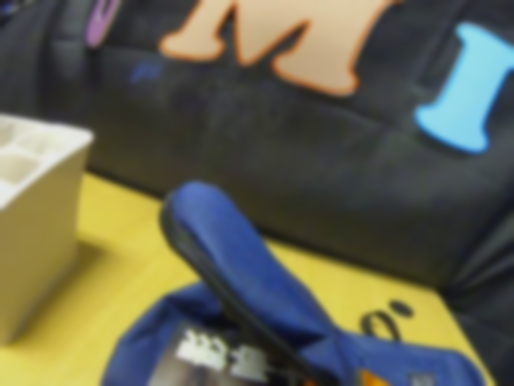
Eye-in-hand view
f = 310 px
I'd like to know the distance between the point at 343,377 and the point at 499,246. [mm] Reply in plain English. Estimated: 666 mm.
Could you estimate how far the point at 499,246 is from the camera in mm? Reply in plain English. Roughly 516 mm.
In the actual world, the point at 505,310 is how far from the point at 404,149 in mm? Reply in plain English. About 586 mm.
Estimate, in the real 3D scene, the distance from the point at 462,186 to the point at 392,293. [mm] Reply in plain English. Somewhere around 290 mm.
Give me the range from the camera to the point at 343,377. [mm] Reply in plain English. Around 94 mm.
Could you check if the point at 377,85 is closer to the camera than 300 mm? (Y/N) N
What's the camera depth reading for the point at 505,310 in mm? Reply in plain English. 552 mm or so.
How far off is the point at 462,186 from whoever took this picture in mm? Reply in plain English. The depth is 506 mm.
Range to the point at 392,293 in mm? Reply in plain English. Approximately 528 mm.
